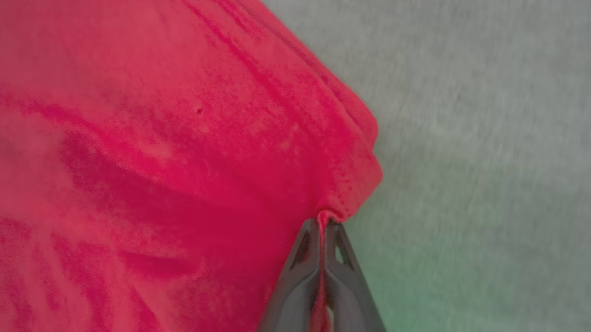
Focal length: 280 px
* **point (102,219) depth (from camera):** 118 millimetres
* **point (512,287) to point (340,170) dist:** 90 millimetres
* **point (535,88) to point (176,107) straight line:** 161 millimetres
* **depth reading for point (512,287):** 111 millimetres
